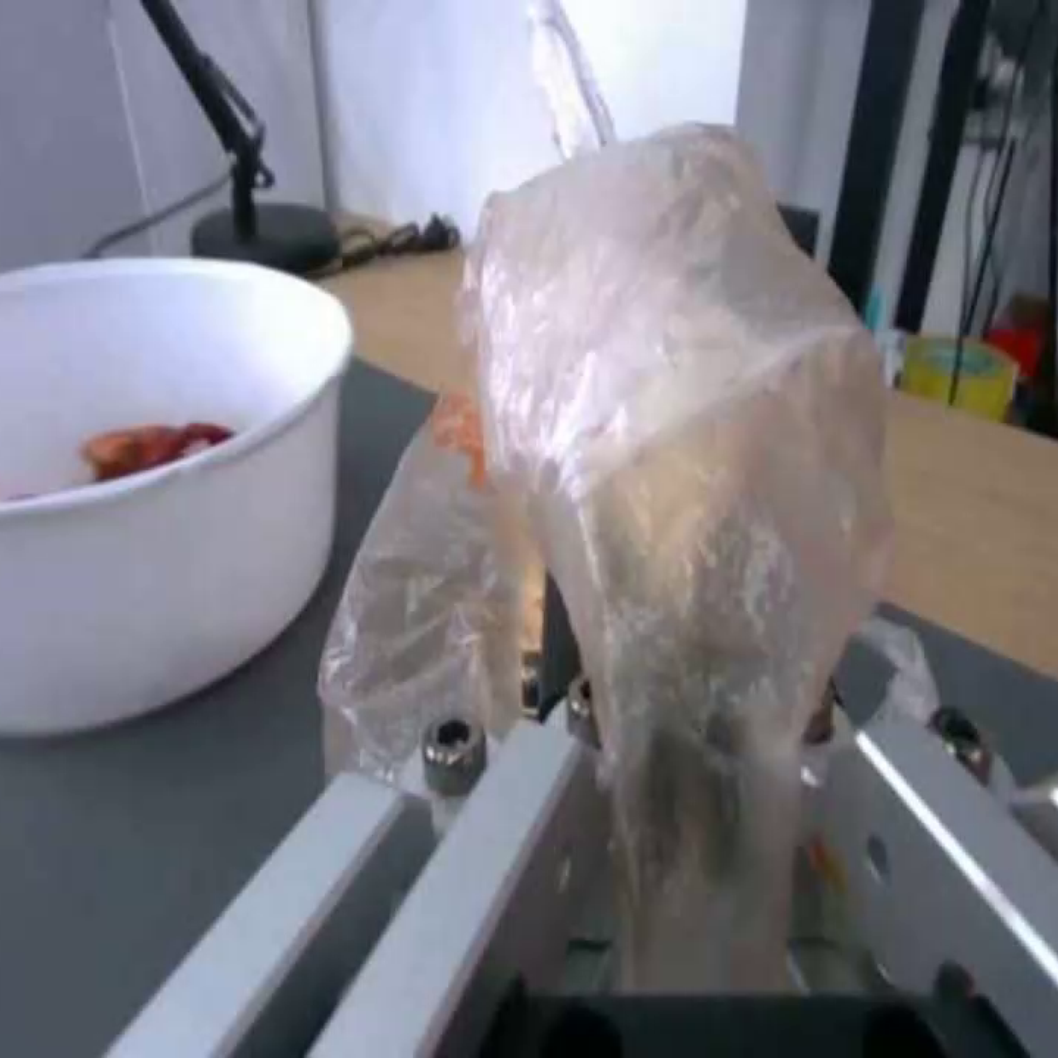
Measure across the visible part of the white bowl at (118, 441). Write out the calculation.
Physical size: about 21.7 cm
Edge pixels: (118, 262), (118, 719)
Apparent size = 719 - 262 = 457 px
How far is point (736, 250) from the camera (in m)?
0.103
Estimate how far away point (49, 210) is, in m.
0.933
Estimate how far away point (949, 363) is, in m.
0.869
